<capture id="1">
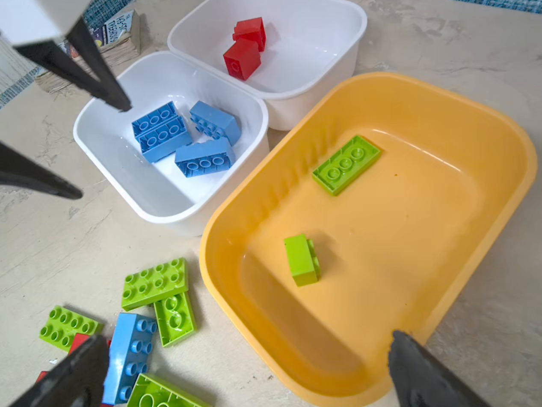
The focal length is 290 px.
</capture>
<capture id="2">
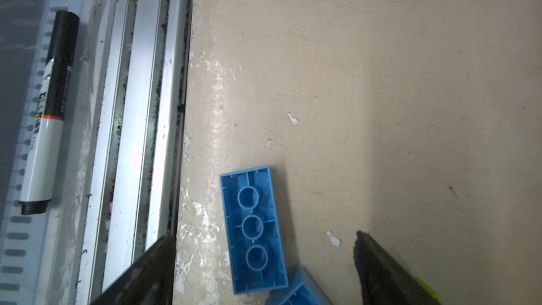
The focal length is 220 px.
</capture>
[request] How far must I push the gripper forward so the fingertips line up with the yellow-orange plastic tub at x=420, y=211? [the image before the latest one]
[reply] 162 mm
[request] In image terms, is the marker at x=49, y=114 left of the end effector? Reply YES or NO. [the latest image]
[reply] YES
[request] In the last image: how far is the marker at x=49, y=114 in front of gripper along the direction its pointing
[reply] 88 mm
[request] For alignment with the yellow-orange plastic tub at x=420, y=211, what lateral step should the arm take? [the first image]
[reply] 159 mm right
